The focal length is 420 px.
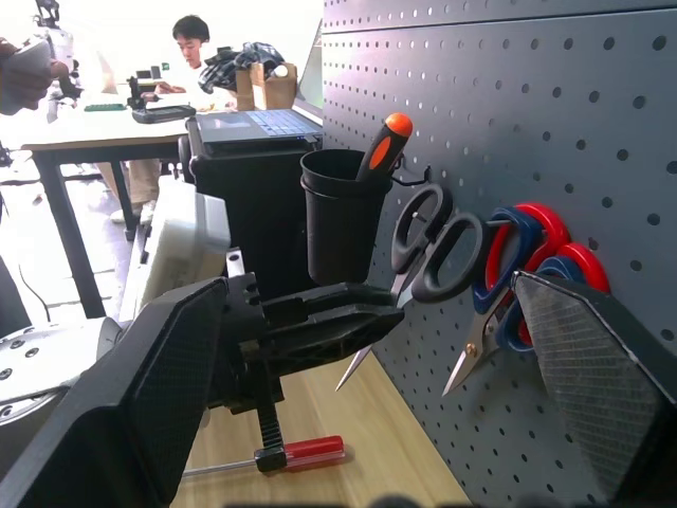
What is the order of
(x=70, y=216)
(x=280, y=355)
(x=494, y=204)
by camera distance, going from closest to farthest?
(x=280, y=355)
(x=494, y=204)
(x=70, y=216)

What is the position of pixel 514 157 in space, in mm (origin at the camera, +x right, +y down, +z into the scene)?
(117, -62, 267)

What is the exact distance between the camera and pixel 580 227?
0.23m

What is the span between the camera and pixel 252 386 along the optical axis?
0.678 ft

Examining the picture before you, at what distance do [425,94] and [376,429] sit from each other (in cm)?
33.1

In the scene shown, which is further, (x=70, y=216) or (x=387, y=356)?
(x=70, y=216)

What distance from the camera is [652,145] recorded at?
7.32 inches

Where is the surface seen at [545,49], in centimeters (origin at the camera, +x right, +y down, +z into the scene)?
(12.0, -11.5, 23.3)

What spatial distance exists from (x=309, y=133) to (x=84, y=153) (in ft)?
2.23

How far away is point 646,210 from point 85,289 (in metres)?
1.38

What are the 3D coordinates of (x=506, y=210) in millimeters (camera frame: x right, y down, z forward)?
(103, -26, 247)

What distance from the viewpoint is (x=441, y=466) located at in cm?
39.6

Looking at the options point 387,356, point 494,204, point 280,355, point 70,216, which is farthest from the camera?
point 70,216

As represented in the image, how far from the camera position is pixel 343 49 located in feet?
1.74

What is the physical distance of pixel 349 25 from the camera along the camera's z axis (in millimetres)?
499

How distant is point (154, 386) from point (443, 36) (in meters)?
0.34

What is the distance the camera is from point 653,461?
0.207 ft

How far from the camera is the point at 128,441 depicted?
0.06 m

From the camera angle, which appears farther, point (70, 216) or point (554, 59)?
point (70, 216)

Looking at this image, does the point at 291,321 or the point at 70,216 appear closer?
the point at 291,321

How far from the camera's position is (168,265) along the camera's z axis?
0.16 meters

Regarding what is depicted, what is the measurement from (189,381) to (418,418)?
16.30 inches

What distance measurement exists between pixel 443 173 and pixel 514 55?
0.355 feet
